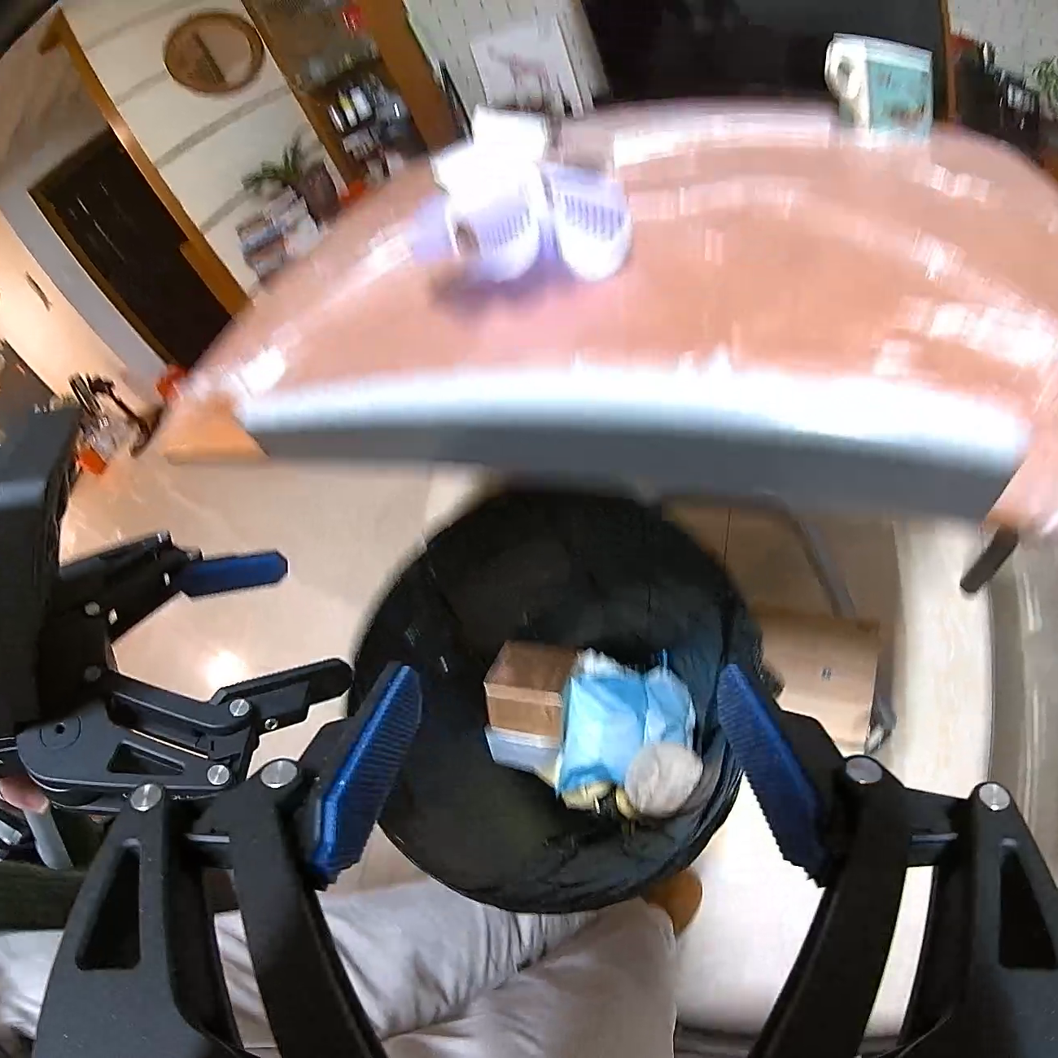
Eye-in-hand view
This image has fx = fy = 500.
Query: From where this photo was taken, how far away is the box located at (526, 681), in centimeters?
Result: 36.4 centimeters.
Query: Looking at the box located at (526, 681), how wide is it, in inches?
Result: 2.3 inches.
